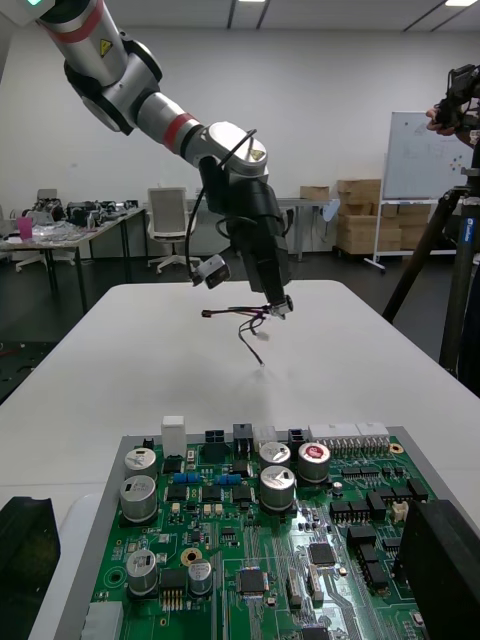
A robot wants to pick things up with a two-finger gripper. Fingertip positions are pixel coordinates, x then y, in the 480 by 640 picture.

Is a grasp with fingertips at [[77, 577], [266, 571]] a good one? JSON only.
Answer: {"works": true}

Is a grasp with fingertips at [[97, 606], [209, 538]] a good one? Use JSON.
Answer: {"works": true}

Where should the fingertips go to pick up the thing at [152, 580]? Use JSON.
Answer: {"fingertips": [[88, 596], [247, 564]]}

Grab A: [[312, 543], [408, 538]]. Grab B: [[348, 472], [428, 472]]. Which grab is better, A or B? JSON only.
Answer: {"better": "A", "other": "misses"}

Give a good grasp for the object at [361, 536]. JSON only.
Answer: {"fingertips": [[326, 539], [395, 544]]}

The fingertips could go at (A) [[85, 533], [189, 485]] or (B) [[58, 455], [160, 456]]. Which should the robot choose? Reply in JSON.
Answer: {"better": "A", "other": "misses"}

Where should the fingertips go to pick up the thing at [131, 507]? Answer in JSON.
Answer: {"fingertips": [[100, 515], [178, 496]]}

